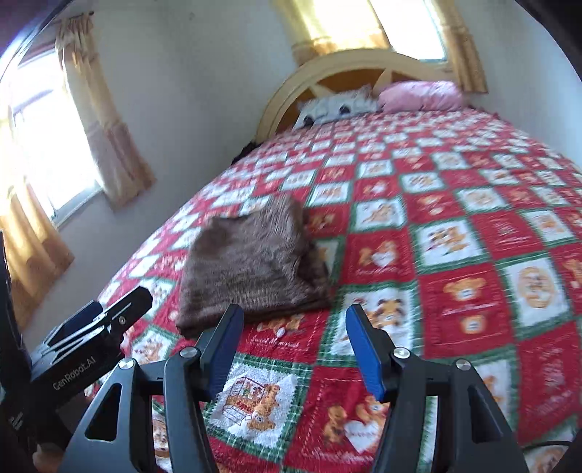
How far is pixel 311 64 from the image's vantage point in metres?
1.261

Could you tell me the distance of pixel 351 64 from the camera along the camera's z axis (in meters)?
1.182

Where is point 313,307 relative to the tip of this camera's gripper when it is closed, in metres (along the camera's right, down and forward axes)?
(0.019, 0.019, 0.086)

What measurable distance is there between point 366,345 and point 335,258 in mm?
186

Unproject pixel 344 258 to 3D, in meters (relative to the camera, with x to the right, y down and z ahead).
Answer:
(0.060, 0.009, 0.258)

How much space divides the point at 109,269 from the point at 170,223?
84.0 centimetres

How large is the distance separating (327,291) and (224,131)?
2124 mm

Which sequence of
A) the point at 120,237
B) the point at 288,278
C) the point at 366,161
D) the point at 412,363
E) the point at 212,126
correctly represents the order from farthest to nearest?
1. the point at 212,126
2. the point at 120,237
3. the point at 366,161
4. the point at 288,278
5. the point at 412,363

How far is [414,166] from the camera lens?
398 millimetres

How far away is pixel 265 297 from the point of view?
0.230m

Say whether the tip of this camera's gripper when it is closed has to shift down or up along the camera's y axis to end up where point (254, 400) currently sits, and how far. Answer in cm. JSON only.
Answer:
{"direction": "down", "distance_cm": 8.8}

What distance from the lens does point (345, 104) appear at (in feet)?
3.985

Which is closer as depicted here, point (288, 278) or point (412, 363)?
point (412, 363)

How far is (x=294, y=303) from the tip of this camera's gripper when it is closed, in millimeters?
87

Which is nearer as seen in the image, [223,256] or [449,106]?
[223,256]

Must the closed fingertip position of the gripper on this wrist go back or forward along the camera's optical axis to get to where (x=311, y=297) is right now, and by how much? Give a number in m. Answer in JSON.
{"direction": "forward", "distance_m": 0.087}

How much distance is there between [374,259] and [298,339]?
0.397 feet

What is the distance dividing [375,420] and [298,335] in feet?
0.346

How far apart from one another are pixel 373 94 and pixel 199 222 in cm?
153.0

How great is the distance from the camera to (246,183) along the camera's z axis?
2.199ft

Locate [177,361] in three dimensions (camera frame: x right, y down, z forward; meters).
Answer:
(-0.041, 0.040, 0.066)

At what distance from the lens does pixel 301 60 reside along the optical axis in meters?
1.274

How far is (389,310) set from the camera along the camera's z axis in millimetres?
183

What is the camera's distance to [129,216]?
1.174 meters

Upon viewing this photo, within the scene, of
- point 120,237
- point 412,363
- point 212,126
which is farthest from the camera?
point 212,126

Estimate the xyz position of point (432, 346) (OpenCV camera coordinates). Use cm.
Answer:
(10.9, 7.5, 13.9)
